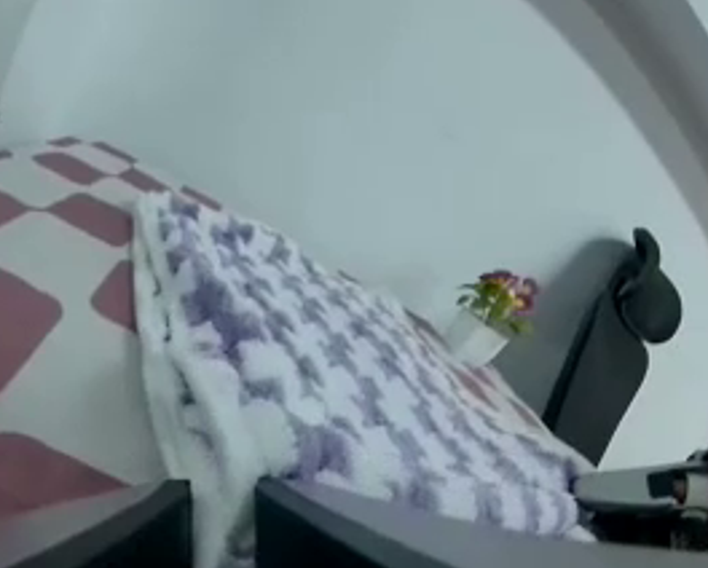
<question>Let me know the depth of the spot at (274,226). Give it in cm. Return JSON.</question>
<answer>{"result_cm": 74.7}</answer>
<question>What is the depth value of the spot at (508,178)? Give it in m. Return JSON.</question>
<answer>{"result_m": 0.850}</answer>
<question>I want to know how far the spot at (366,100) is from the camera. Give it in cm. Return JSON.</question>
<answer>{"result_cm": 71.9}</answer>
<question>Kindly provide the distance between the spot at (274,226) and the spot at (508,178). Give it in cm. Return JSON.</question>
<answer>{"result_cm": 48.9}</answer>
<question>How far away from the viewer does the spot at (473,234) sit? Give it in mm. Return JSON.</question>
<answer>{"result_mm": 870}</answer>
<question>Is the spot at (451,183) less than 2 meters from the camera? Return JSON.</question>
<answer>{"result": true}</answer>
